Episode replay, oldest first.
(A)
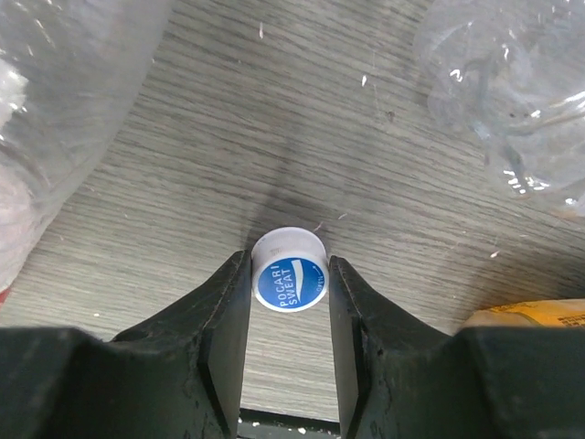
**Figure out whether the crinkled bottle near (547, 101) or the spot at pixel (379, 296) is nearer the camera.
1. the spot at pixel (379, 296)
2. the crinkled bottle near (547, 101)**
2. the crinkled bottle near (547, 101)

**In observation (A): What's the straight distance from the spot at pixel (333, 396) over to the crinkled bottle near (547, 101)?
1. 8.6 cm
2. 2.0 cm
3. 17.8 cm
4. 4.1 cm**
3. 17.8 cm

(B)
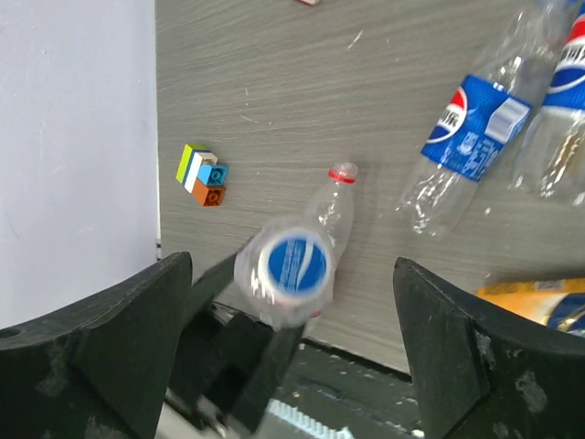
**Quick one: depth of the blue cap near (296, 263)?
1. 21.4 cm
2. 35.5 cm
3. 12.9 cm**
1. 21.4 cm

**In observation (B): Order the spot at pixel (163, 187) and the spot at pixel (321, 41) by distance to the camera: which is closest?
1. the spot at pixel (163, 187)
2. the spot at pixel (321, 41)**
2. the spot at pixel (321, 41)

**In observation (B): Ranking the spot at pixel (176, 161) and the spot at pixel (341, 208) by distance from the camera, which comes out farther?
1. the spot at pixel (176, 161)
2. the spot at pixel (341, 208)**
1. the spot at pixel (176, 161)

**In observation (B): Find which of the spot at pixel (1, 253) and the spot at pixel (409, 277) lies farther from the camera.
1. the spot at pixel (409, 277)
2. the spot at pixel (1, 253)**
2. the spot at pixel (1, 253)

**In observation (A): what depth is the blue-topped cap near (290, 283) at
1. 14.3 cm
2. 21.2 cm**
1. 14.3 cm

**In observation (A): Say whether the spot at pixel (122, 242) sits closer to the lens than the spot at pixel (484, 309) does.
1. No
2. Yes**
2. Yes

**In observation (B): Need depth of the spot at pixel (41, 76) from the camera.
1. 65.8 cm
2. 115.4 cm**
1. 65.8 cm

